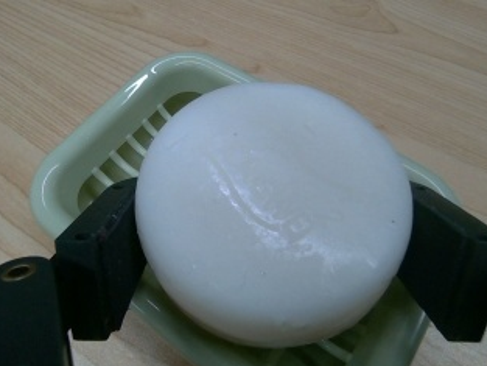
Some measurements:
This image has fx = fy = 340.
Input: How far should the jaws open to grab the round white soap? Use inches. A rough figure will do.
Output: 2 inches.
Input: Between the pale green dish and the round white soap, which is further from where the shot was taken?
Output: The pale green dish.
